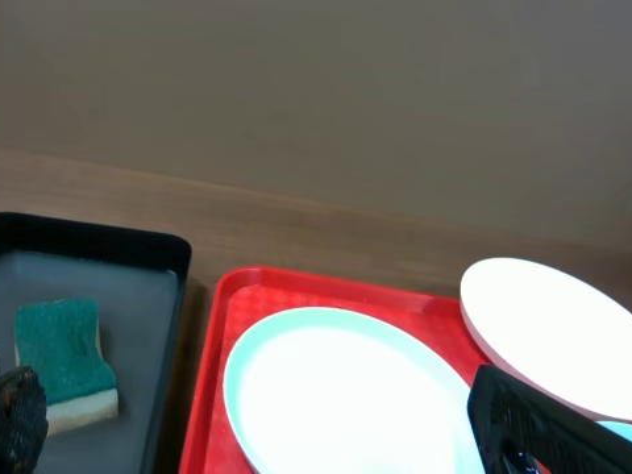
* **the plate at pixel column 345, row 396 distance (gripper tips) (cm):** 24.0
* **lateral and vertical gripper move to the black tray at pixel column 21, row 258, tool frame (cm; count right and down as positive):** (-21.2, 11.2)
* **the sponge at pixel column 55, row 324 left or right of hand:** left
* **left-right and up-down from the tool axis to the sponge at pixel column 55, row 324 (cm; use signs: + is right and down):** (-13.6, 10.7)
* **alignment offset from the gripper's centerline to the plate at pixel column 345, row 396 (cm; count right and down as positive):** (6.4, 16.9)
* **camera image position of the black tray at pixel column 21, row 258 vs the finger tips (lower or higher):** higher
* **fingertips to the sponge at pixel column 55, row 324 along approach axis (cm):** 16.1
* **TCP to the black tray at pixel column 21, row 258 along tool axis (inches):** 10.4
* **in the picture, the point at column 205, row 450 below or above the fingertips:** below
